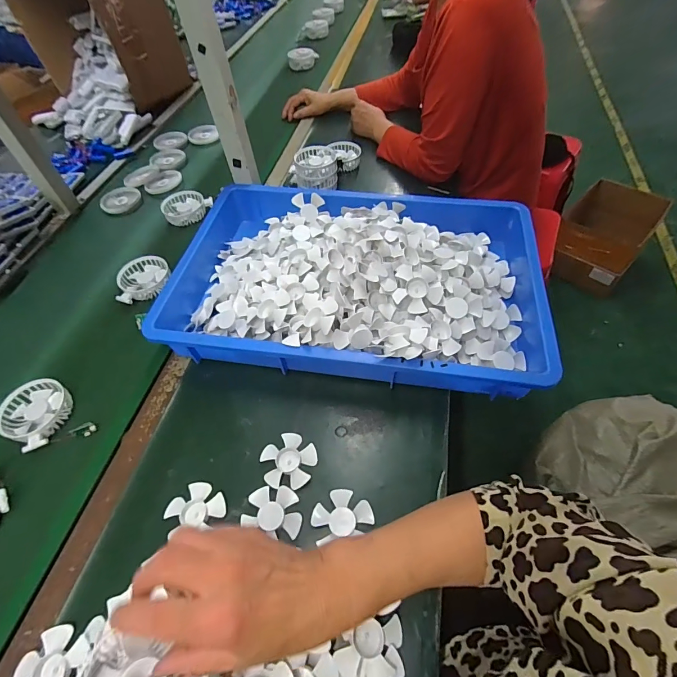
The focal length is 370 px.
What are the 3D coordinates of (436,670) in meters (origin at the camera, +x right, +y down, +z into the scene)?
(0.095, 0.323, 0.364)

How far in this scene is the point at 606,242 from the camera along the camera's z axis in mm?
1447

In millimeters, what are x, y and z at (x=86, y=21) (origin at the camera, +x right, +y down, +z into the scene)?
(-728, -916, 1079)

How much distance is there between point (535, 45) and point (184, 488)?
0.914m

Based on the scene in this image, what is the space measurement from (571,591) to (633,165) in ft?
8.195

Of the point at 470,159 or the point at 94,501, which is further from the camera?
the point at 470,159

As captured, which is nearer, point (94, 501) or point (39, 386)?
point (94, 501)

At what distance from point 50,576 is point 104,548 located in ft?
0.205

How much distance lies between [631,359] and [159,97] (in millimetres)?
1756

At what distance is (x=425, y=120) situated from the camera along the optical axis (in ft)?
2.469

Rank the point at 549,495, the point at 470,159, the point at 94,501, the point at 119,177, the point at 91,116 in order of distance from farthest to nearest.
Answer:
the point at 91,116 → the point at 119,177 → the point at 470,159 → the point at 94,501 → the point at 549,495

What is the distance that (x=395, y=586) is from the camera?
28.2 cm

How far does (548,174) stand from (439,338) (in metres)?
1.094

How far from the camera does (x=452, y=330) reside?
0.534 m

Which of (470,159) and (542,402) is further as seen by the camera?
(542,402)

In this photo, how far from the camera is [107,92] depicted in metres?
1.030

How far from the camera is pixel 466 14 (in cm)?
59.0

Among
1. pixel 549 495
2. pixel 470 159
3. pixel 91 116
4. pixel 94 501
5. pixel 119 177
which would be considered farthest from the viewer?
pixel 91 116

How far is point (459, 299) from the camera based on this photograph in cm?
54.0

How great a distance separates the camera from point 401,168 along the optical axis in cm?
88.5

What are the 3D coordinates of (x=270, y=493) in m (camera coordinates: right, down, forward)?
(-0.084, 0.193, 0.464)

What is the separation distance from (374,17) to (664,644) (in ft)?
6.019

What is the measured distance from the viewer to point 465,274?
58.6cm
